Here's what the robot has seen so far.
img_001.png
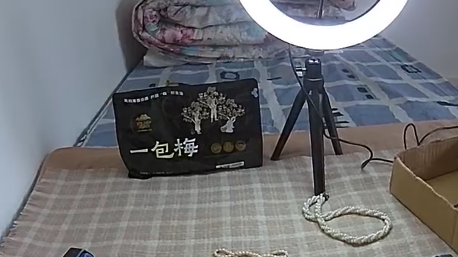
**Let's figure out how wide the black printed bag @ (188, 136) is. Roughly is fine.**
6 inches.

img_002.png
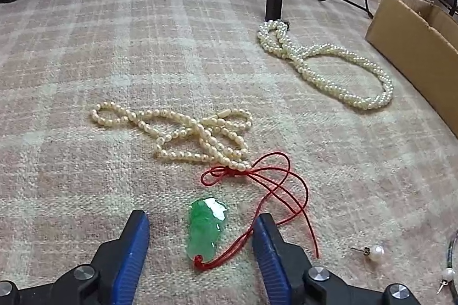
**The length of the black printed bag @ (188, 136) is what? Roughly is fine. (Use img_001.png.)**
9 inches.

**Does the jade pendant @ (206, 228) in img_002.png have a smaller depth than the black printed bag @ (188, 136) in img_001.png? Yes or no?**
Yes.

